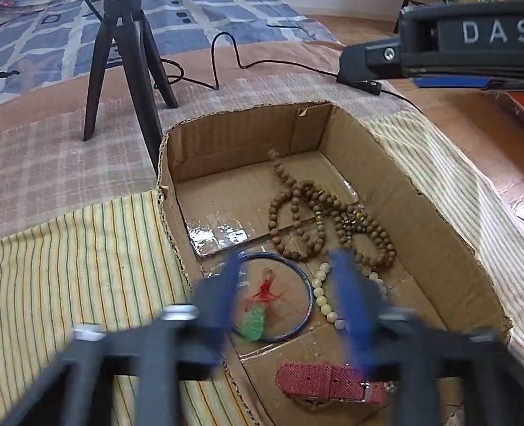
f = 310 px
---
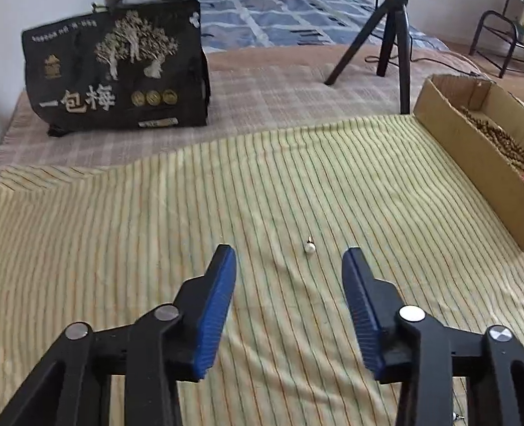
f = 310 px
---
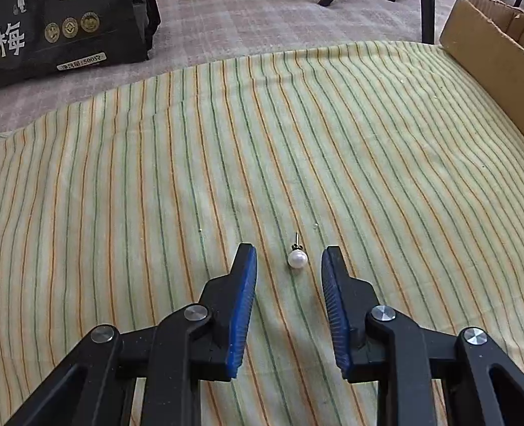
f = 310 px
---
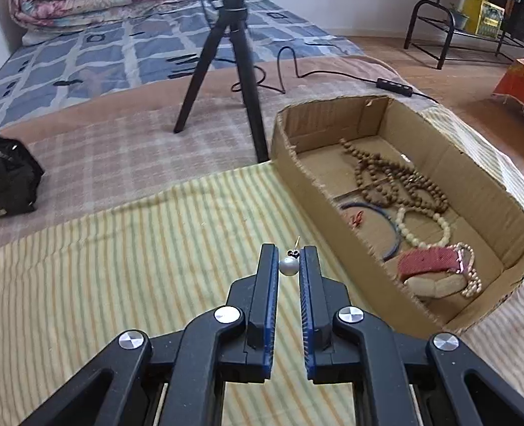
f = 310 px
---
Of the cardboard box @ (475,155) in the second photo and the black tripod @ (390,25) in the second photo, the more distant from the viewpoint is the black tripod.
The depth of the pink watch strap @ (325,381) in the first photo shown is 136 mm.
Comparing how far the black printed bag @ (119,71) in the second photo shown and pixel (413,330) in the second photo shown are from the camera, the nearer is pixel (413,330) in the second photo shown.
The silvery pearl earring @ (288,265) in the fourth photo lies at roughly 124 mm from the camera.
